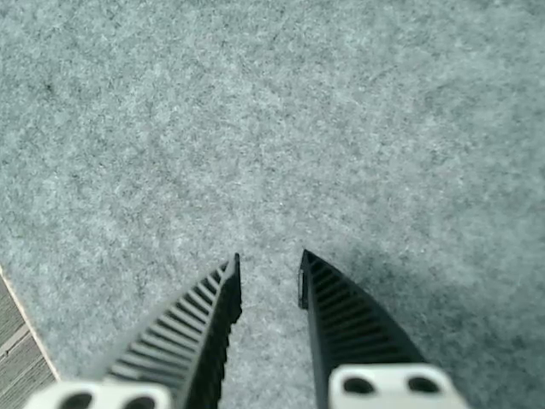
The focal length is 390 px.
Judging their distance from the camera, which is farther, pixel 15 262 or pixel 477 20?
pixel 15 262

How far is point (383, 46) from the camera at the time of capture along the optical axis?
0.16 metres

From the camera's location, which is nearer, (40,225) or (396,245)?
(396,245)

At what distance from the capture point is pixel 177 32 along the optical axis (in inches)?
7.36

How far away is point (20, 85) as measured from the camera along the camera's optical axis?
206 millimetres

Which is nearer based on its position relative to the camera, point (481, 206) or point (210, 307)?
point (210, 307)

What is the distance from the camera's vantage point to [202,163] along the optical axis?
170mm

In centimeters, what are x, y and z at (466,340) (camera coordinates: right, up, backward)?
(6.6, -4.6, -13.2)

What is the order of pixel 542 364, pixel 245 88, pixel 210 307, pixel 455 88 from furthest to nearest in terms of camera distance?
1. pixel 245 88
2. pixel 455 88
3. pixel 542 364
4. pixel 210 307

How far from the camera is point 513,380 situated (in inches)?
4.97

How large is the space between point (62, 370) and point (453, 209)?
0.570ft

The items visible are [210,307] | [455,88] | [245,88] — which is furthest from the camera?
[245,88]

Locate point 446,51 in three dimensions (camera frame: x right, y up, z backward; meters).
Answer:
(0.068, 0.060, -0.153)

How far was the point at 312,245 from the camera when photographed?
151mm

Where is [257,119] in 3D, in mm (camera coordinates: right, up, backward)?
(-6, 37, -167)

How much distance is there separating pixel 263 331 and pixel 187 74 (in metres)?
0.12

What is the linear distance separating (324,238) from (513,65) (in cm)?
9.6

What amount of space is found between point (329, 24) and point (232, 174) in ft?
0.25

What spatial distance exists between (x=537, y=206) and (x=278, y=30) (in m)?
0.12

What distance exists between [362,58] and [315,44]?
0.86 inches

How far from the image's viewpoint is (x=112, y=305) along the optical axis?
0.550 feet

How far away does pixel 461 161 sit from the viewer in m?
0.14

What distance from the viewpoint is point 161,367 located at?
3.17 inches
